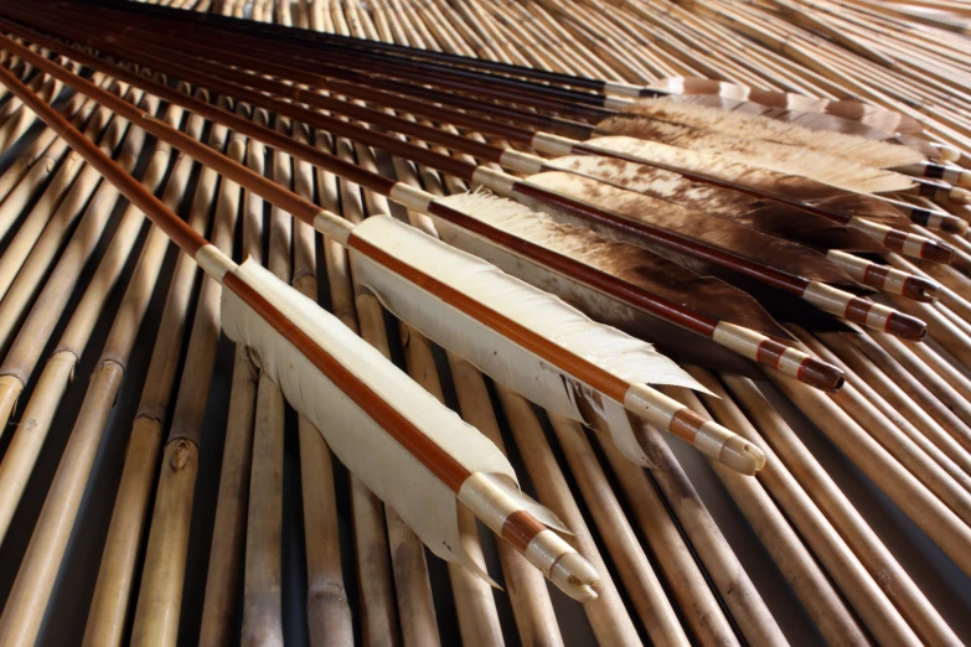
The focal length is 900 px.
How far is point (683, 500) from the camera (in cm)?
23.0
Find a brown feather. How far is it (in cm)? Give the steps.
Location: (685, 228)
Edges: (528, 181), (853, 283)
Apparent size = sqrt((853 - 528)^2 + (283 - 181)^2) = 341 px
Actual size ≈ 11.3 cm
Depth = focal length * actual size / apparent size = 900 * 11.3 / 341 = 29.8 cm
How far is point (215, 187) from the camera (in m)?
0.377
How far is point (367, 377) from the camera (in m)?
0.239
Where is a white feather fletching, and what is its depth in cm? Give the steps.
Location: (510, 308)
Edges: (354, 236), (703, 389)
Apparent size = sqrt((703 - 354)^2 + (389 - 236)^2) = 381 px
Actual size ≈ 11.2 cm
Depth = focal length * actual size / apparent size = 900 * 11.2 / 381 = 26.5 cm
